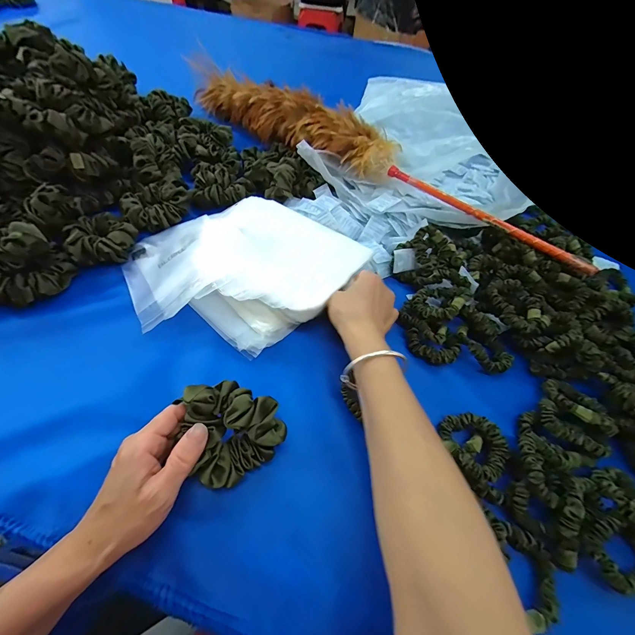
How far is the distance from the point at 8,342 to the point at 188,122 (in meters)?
0.479

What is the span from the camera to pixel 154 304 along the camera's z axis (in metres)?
0.366

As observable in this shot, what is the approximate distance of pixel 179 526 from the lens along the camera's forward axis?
0.837ft

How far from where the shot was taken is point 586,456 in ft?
1.003

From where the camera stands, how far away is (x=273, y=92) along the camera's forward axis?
55.7cm

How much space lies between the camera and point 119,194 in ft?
1.521

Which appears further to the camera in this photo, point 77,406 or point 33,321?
point 33,321

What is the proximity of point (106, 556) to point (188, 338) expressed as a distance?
19.8 centimetres

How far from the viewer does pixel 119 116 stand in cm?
55.0

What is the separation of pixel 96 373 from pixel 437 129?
747 millimetres

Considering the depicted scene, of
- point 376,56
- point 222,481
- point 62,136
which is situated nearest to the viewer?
point 222,481

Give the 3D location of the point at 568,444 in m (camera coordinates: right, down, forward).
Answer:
(0.261, 0.132, 0.314)

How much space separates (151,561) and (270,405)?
0.150 m

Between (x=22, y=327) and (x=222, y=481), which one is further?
(x=22, y=327)

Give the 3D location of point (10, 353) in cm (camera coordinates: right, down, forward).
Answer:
(-34.3, 4.1, 33.7)

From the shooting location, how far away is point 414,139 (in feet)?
2.073

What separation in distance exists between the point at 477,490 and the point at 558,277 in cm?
31.0

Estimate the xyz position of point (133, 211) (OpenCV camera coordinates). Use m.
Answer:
(-0.268, -0.154, 0.439)

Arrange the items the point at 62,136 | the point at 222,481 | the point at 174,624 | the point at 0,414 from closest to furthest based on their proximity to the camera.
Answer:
the point at 222,481 → the point at 0,414 → the point at 174,624 → the point at 62,136

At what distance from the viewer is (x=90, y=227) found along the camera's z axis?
1.398 ft

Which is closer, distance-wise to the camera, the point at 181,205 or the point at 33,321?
the point at 33,321

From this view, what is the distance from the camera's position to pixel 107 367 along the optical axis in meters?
0.331

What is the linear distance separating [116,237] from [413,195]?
0.444 metres
